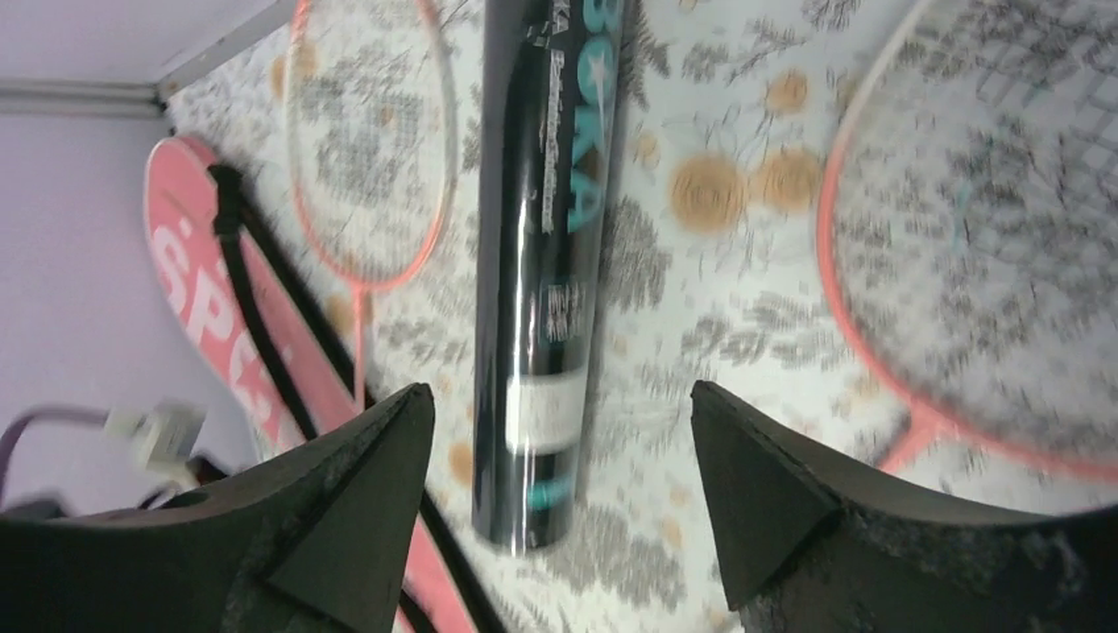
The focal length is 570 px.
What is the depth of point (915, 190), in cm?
23.2
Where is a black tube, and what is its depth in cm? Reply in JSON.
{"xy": [553, 38], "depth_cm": 25.4}
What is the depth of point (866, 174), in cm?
24.1
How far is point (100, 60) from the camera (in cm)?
55.0
